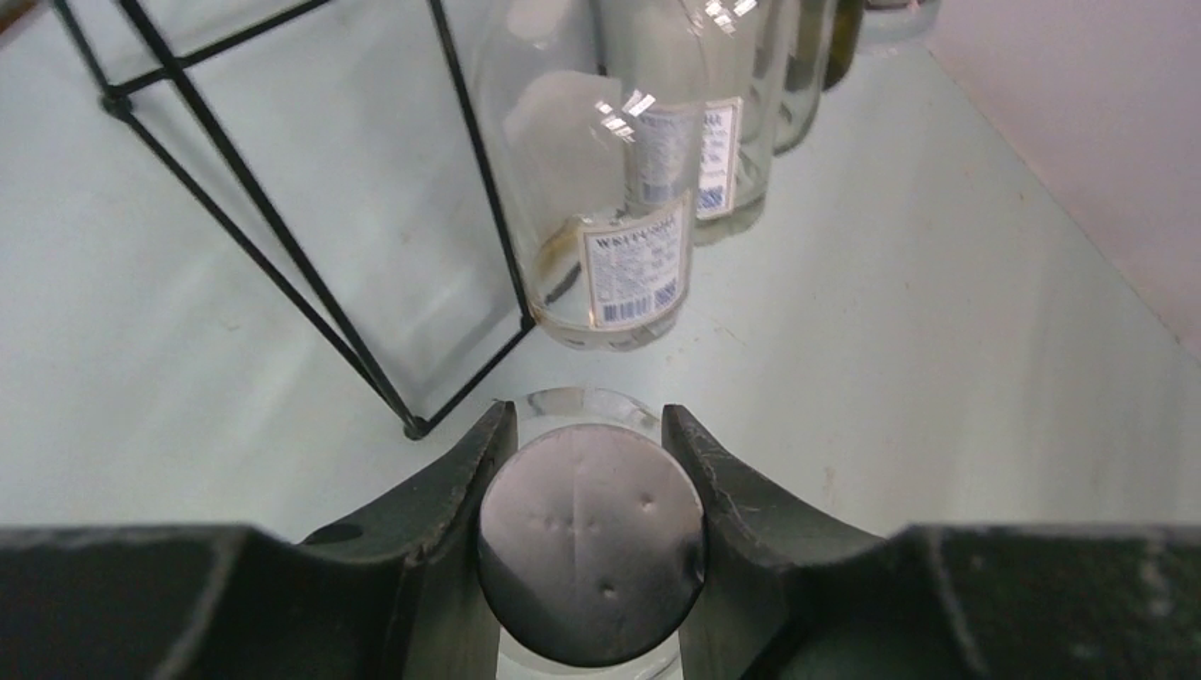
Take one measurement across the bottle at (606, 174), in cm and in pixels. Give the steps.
True span ≈ 8.3 cm
Edges: (493, 174), (697, 174)
Apparent span = 697 - 493 = 204 px
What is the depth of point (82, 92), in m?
0.26
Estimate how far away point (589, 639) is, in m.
0.08
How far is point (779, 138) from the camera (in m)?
0.39
